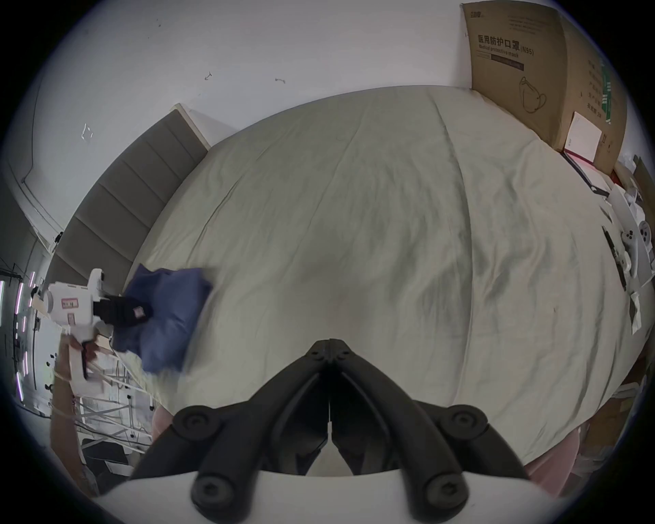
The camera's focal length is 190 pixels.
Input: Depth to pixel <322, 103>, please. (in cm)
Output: 64.4
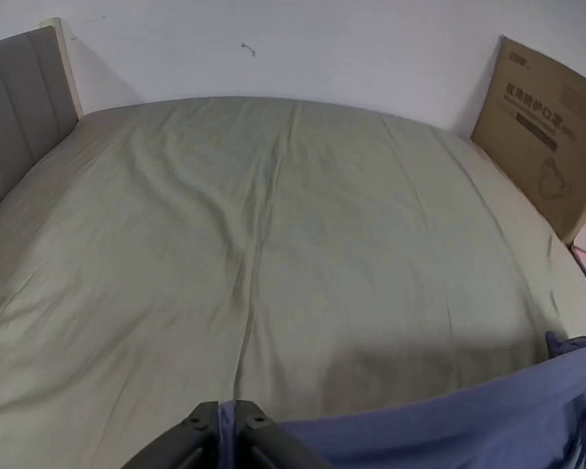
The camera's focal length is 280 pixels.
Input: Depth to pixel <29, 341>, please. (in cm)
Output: 20.1
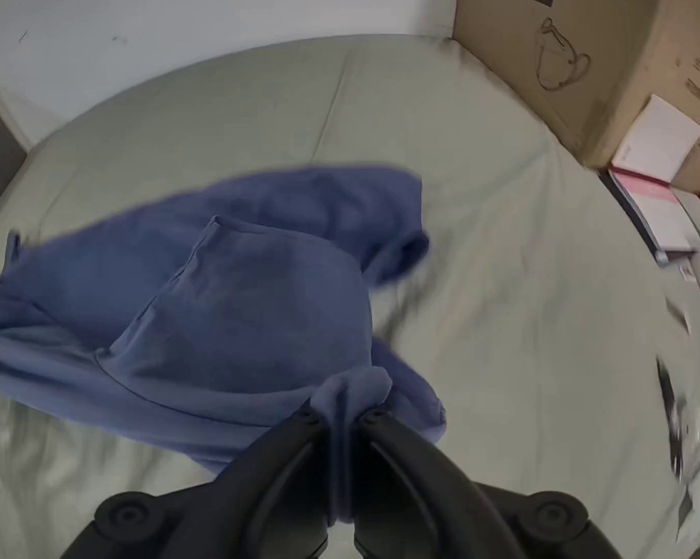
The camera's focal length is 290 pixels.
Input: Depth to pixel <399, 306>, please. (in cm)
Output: 22.1
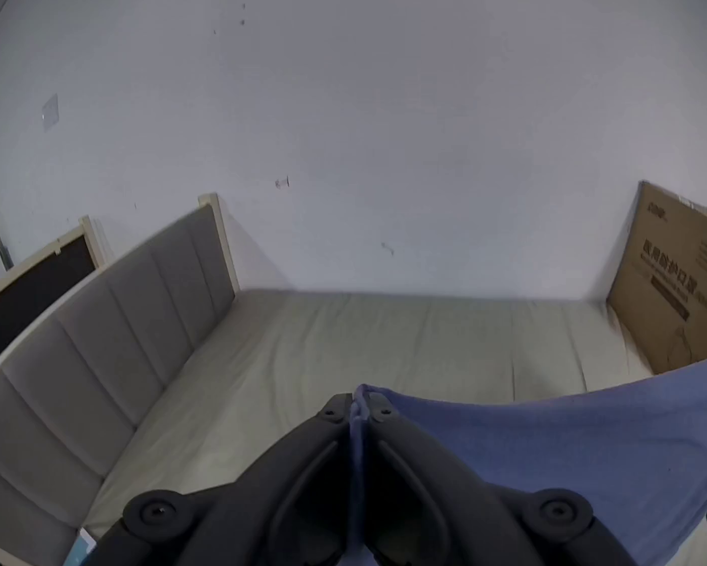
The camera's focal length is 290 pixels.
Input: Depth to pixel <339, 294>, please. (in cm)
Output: 101.2
